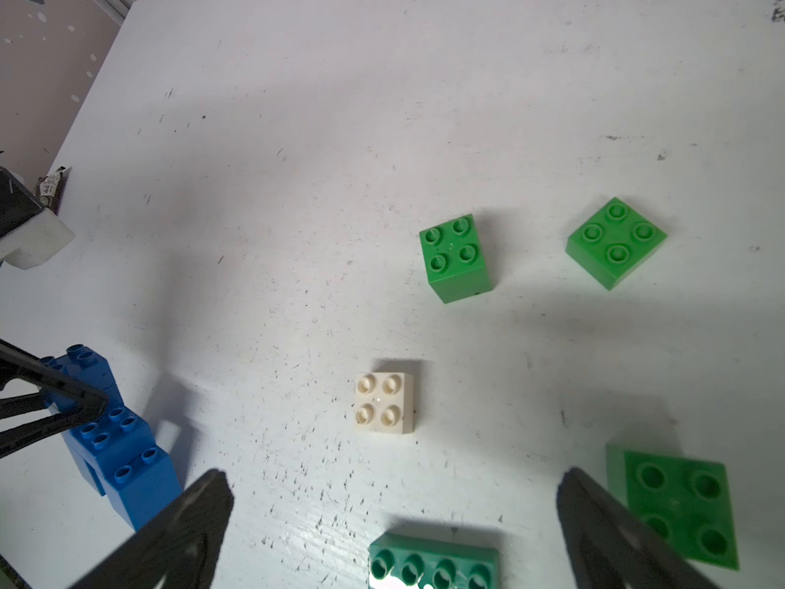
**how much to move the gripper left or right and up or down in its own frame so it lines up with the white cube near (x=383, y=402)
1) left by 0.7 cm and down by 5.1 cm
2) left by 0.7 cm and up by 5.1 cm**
1

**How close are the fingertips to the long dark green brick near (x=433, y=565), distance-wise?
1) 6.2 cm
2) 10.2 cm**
2

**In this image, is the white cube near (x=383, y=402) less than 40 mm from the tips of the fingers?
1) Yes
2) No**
2

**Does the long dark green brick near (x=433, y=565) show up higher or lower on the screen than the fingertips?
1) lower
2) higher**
1

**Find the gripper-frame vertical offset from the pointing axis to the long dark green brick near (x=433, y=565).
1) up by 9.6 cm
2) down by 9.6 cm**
2

